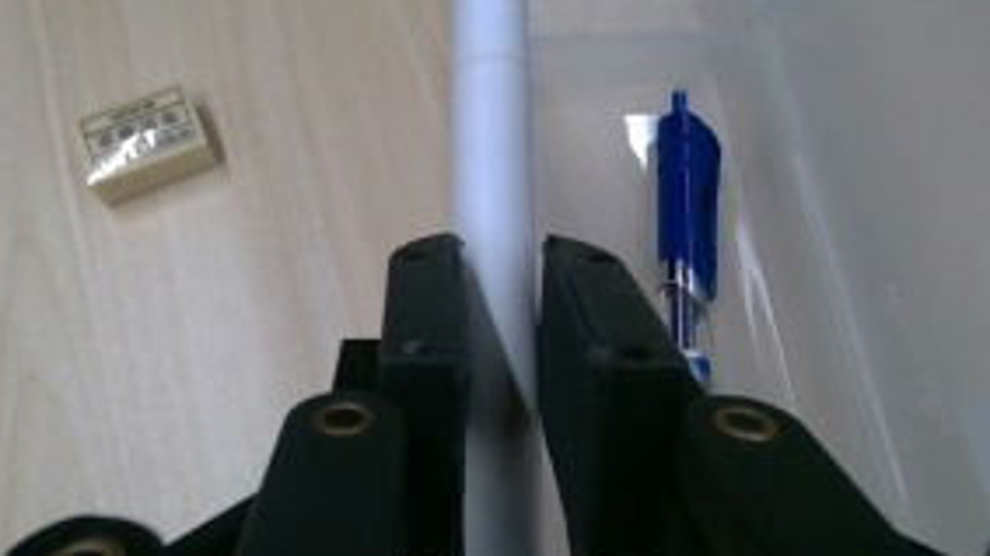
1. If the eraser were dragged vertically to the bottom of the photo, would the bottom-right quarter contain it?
No
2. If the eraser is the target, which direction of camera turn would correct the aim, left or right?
Left
